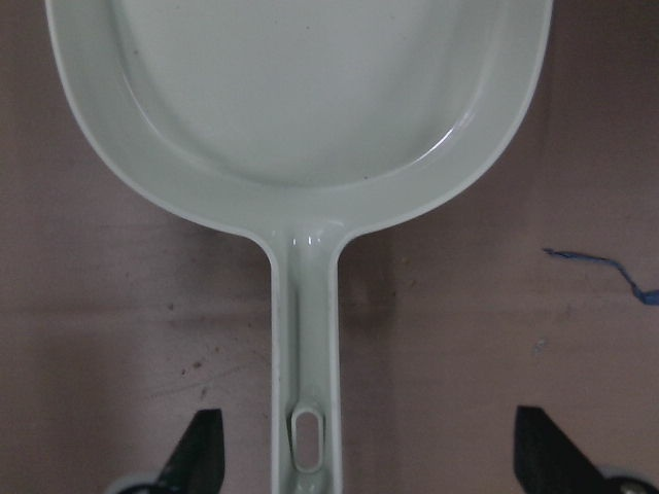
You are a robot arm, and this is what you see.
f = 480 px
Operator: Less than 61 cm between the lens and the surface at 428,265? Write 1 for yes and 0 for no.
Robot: 1
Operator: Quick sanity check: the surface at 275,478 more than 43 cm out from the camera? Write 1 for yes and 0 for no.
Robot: 0
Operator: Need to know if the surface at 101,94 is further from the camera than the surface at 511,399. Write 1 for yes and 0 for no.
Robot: 0
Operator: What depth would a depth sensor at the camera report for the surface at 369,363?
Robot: ~30 cm
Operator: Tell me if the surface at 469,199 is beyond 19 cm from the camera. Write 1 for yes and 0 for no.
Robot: 1
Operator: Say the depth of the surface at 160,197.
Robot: ~21 cm
